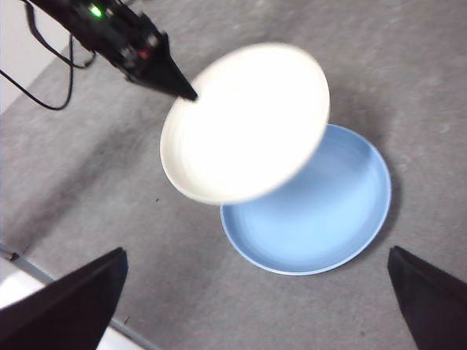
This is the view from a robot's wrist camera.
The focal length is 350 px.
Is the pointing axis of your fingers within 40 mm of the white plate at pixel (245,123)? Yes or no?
Yes
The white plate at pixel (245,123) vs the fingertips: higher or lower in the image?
Higher
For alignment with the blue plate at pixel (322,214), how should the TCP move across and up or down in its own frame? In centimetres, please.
Right: 7.6 cm; down: 12.4 cm
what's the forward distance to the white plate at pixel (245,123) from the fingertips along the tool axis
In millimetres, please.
Approx. 284 mm
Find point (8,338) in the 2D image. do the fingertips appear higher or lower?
Higher
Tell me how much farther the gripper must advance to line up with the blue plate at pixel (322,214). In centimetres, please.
Approx. 26.8 cm
